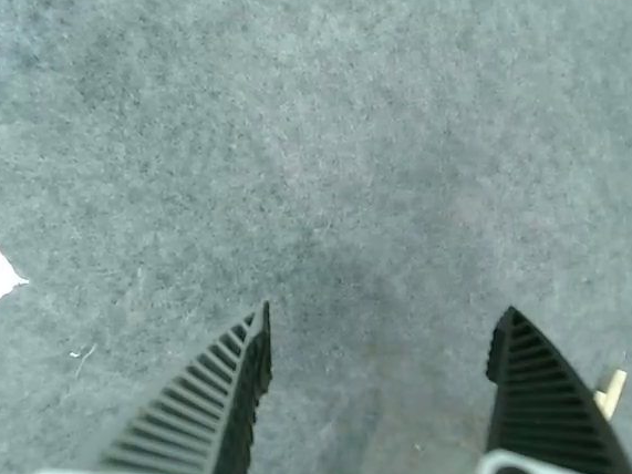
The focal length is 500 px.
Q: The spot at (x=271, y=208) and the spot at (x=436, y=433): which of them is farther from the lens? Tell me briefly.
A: My answer is the spot at (x=436, y=433).
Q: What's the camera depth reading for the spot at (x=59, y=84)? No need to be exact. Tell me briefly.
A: The spot at (x=59, y=84) sits about 156 mm away.
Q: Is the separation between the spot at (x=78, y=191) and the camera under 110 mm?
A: No.
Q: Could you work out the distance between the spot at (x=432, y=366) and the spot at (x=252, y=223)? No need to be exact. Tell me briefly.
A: Roughly 93 mm.
